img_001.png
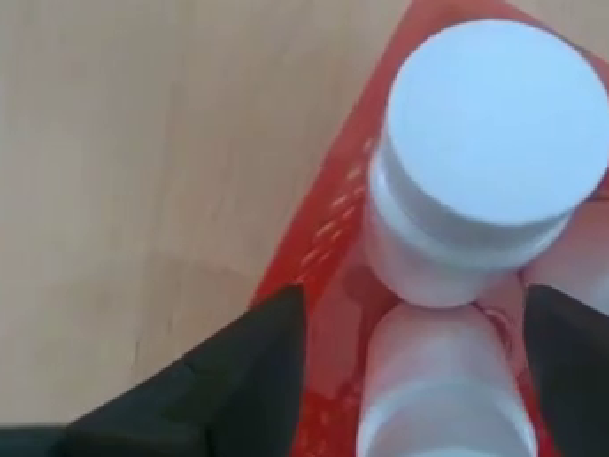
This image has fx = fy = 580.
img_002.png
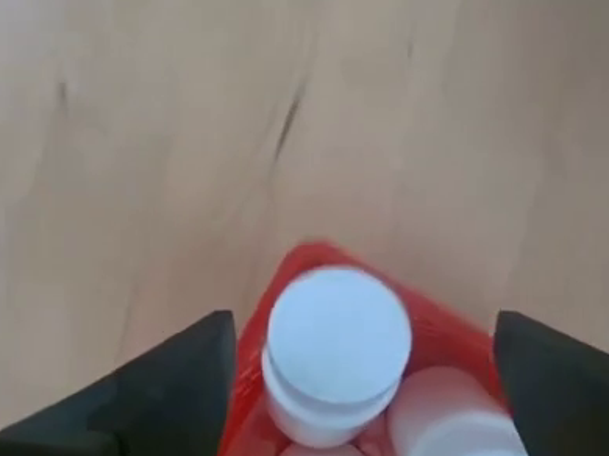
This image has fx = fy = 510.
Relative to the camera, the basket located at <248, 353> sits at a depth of 19.6 centimetres.
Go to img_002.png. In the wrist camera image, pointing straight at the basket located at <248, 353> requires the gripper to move down.
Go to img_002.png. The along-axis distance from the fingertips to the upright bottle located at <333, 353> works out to 0.8 centimetres.
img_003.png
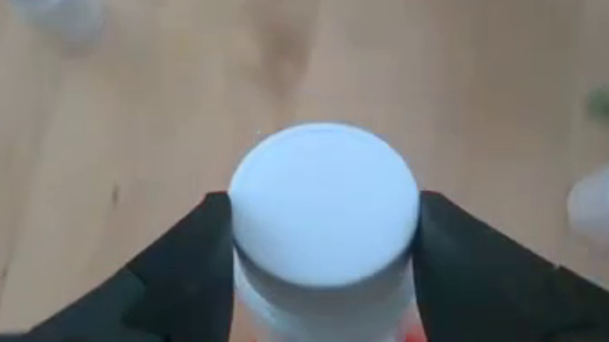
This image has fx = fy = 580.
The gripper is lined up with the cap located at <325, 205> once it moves 0.1 centimetres to the right and 0.9 centimetres up.
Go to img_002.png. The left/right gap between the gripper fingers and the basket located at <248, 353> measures 3.5 centimetres to the left.
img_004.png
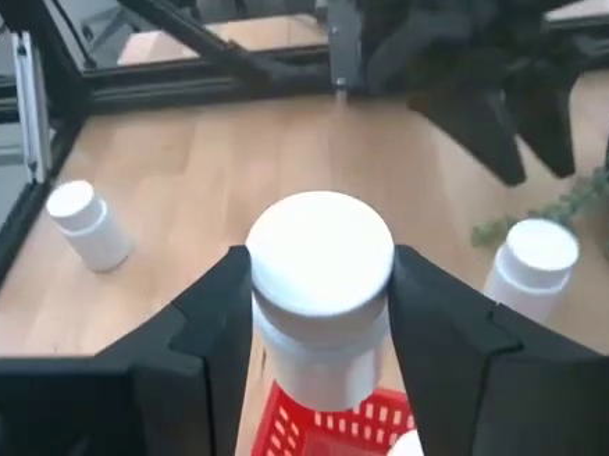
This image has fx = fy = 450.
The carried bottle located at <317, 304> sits 9.3 centimetres from the camera.
